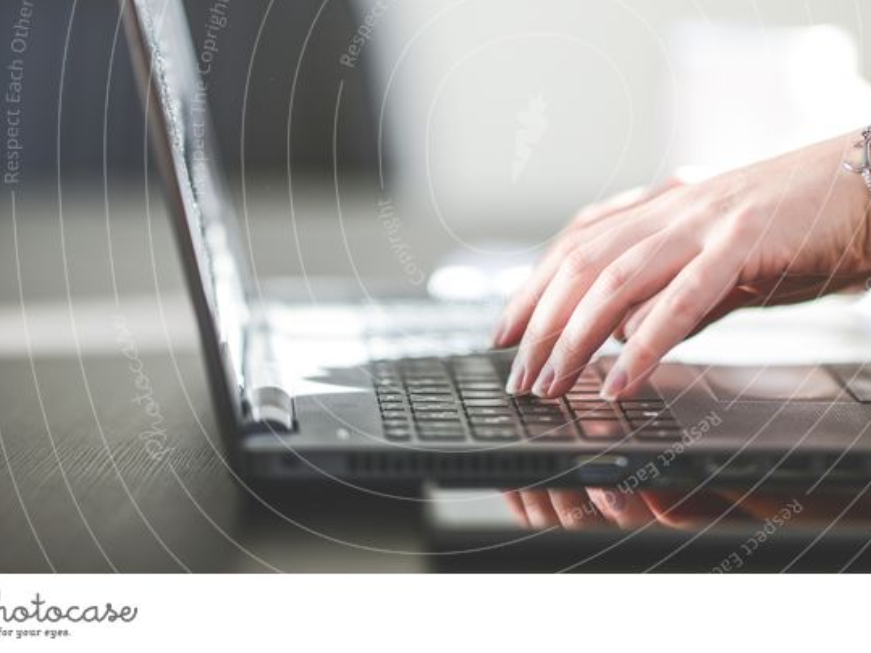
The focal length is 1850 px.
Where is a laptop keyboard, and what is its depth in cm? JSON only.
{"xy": [506, 414], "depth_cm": 60.9}
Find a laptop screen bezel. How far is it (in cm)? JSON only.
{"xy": [168, 71], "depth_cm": 64.2}
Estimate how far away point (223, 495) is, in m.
0.580
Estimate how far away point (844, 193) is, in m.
0.672
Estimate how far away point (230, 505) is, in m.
0.577
